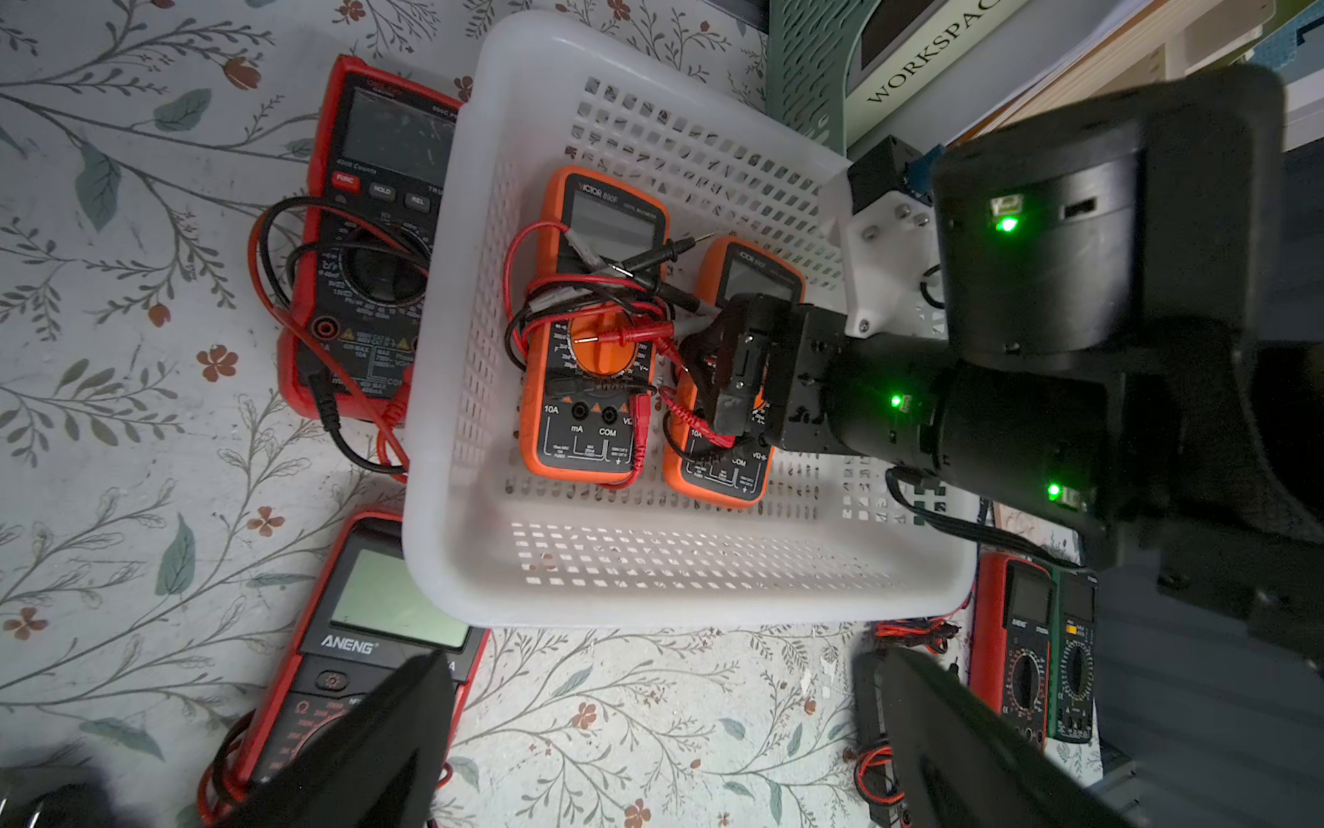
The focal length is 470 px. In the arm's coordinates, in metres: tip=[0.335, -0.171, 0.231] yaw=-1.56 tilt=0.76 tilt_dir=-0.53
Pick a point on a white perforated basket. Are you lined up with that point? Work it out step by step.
White perforated basket: at (521, 547)
Where the gripper would land if it went straight down: (541, 583)
Gap right in the picture: about -0.002 m
Gap up in the picture: about 0.010 m
Picture right, in the arm's axes = (cos(yaw), sin(yaw)) = (cos(-1.56), sin(-1.56)) = (0.011, -1.000)
Picture up, in the arm's axes = (-sin(yaw), cos(yaw)) = (1.000, 0.011)
Move = gap right * picture right + gap up * picture up = -0.002 * (0.011, -1.000) + 0.010 * (1.000, 0.011) = (0.010, 0.002) m
Target = tip + move = (0.335, -0.171) + (0.010, 0.002) = (0.345, -0.169) m
Length of the move = sqrt(0.010^2 + 0.002^2) = 0.010 m
Lined up (within 0.02 m)? 0.010 < 0.02, so yes
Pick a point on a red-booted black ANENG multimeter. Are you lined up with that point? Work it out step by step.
Red-booted black ANENG multimeter: at (369, 622)
Where the gripper would land if it went straight down: (541, 583)
Gap right in the picture: about -0.067 m
Gap up in the picture: about -0.023 m
Picture right, in the arm's axes = (cos(yaw), sin(yaw)) = (cos(-1.56), sin(-1.56)) = (0.011, -1.000)
Picture up, in the arm's axes = (-sin(yaw), cos(yaw)) = (1.000, 0.011)
Move = gap right * picture right + gap up * picture up = -0.067 * (0.011, -1.000) + (-0.023) * (1.000, 0.011) = (-0.024, 0.067) m
Target = tip + move = (0.335, -0.171) + (-0.024, 0.067) = (0.311, -0.104) m
Length of the move = sqrt((-0.024)^2 + 0.067^2) = 0.071 m
Lined up (within 0.02 m)? 0.071 >= 0.02, so no
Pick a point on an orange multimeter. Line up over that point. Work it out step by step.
Orange multimeter: at (724, 481)
Where the gripper would land if it went straight down: (541, 583)
Gap right in the picture: about 0.130 m
Gap up in the picture: about 0.044 m
Picture right, in the arm's axes = (cos(yaw), sin(yaw)) = (cos(-1.56), sin(-1.56)) = (0.011, -1.000)
Picture up, in the arm's axes = (-sin(yaw), cos(yaw)) = (1.000, 0.011)
Move = gap right * picture right + gap up * picture up = 0.130 * (0.011, -1.000) + 0.044 * (1.000, 0.011) = (0.045, -0.130) m
Target = tip + move = (0.335, -0.171) + (0.045, -0.130) = (0.380, -0.301) m
Length of the move = sqrt(0.045^2 + (-0.130)^2) = 0.138 m
Lined up already (within 0.02 m)? 0.138 >= 0.02, so no
